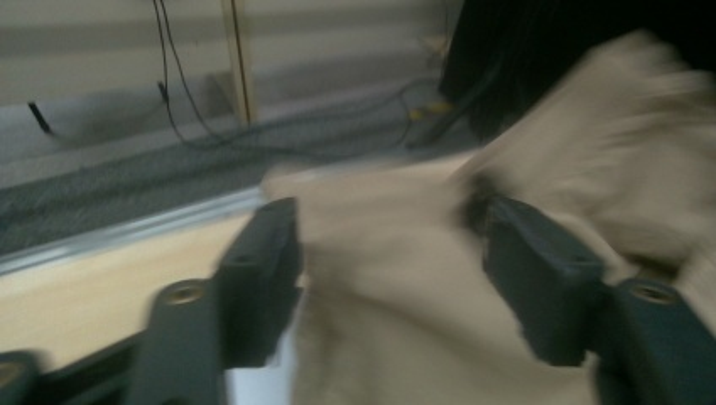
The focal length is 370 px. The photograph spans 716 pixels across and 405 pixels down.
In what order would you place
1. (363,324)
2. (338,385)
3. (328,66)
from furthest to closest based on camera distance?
(328,66)
(363,324)
(338,385)

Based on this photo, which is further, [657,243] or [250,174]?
[250,174]

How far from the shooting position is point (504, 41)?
121.6 cm

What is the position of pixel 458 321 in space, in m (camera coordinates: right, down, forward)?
(0.069, 0.082, 0.252)

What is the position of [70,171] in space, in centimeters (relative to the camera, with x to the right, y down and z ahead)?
(-91.9, -10.1, 115.9)

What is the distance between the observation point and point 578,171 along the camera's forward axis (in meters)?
0.299

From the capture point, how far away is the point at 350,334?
245 mm

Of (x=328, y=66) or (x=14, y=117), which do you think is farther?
(x=328, y=66)

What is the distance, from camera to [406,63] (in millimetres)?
1847

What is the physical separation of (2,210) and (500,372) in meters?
1.371

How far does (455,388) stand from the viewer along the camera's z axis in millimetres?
231

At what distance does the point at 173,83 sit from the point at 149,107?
32.8 centimetres

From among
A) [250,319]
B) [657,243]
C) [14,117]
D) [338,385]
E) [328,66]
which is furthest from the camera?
[328,66]

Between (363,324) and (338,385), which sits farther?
(363,324)

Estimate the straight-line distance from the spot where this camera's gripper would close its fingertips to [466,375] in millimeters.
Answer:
172

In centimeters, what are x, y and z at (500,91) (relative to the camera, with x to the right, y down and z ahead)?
(51.7, -40.3, 132.6)

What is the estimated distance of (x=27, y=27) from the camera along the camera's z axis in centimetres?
89.9

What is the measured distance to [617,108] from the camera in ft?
0.915

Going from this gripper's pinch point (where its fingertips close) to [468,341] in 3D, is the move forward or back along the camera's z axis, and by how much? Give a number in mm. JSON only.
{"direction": "forward", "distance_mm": 130}

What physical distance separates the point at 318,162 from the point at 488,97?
68.7 centimetres

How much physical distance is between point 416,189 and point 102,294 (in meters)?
0.283

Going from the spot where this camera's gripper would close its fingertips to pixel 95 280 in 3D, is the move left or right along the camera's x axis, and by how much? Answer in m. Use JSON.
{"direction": "left", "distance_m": 0.211}

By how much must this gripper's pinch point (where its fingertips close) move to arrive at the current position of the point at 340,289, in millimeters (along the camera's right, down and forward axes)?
(-23, 56, 154)

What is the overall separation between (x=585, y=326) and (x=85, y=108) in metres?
1.730

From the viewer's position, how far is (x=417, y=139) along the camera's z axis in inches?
57.34

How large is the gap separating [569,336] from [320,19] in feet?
4.639

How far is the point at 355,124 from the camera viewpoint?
1.484 metres
